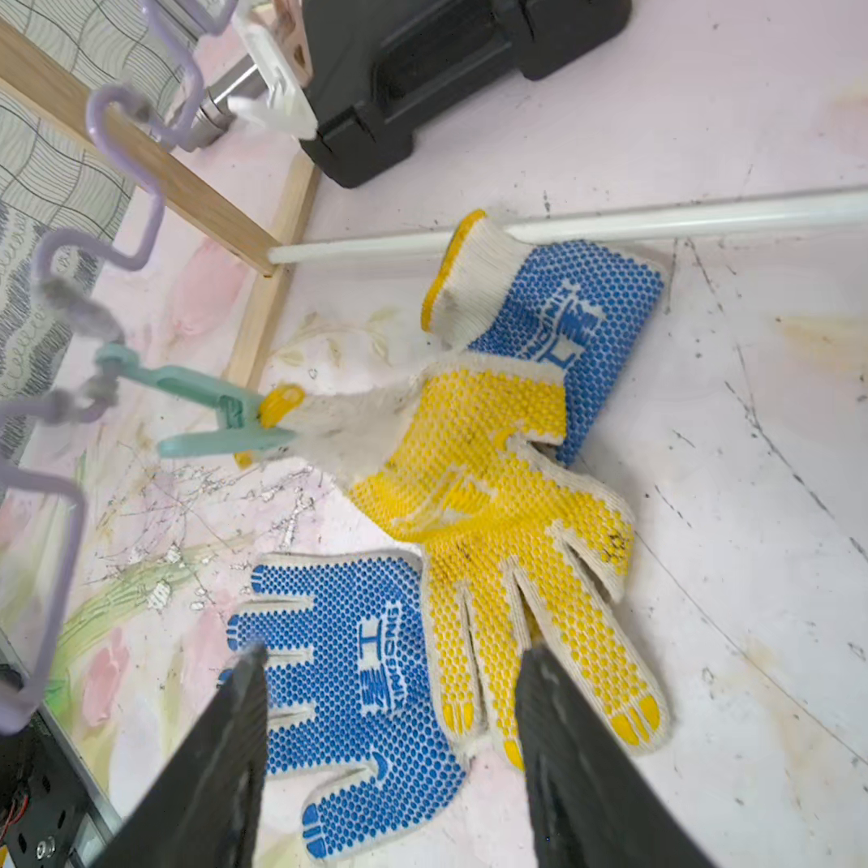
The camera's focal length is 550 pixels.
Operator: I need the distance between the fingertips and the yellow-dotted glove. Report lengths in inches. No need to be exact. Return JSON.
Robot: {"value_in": 5}
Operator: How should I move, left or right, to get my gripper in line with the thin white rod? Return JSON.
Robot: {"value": "right"}
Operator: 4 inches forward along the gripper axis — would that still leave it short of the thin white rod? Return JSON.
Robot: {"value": true}
